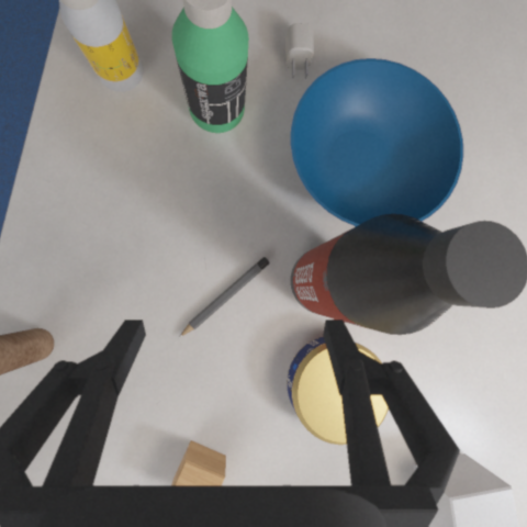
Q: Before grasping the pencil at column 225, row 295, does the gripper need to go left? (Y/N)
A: Y
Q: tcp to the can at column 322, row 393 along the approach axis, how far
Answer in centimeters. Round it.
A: 6
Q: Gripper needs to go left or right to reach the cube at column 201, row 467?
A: left
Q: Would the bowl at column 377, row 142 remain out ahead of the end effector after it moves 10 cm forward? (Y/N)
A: Y
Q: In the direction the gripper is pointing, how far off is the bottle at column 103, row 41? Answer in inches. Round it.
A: 7
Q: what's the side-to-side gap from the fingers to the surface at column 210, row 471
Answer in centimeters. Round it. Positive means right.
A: -3
